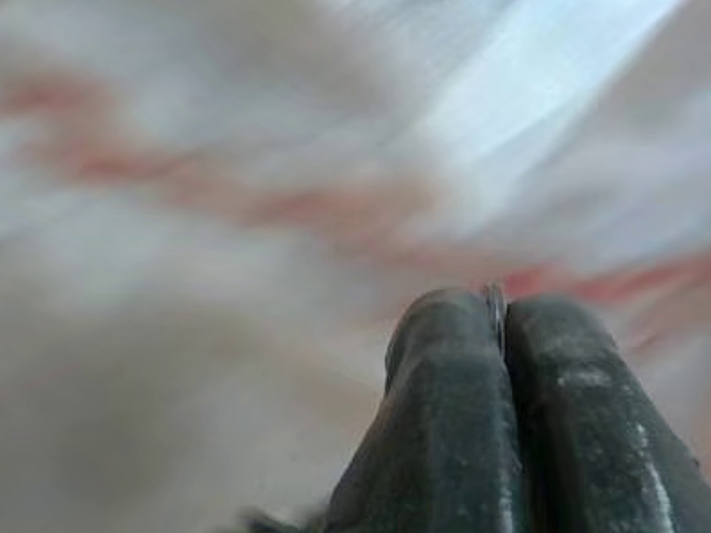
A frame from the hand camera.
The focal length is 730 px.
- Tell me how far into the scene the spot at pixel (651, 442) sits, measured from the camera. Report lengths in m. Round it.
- about 0.06m
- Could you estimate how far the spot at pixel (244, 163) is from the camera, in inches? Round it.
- about 7in
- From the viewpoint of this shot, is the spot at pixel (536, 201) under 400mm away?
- yes
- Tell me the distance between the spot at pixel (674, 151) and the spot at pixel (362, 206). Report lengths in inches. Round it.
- about 3in
